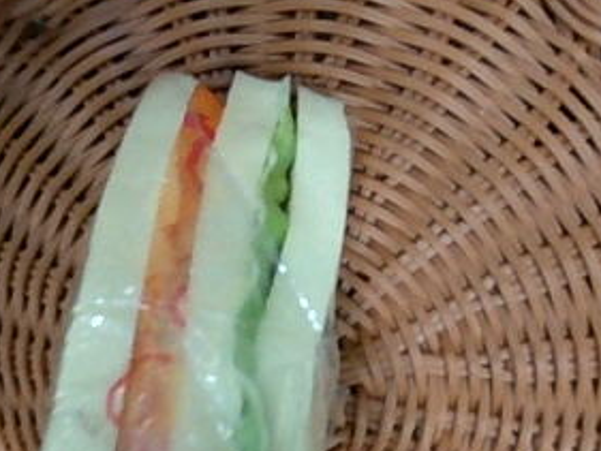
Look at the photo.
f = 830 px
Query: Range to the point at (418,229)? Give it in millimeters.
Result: 214
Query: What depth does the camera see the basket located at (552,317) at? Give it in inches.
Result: 8.5
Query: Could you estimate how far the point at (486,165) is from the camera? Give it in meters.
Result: 0.212
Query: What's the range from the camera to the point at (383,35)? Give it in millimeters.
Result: 208
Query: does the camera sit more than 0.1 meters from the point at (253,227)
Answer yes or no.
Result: Yes
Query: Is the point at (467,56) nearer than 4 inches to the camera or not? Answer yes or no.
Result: No
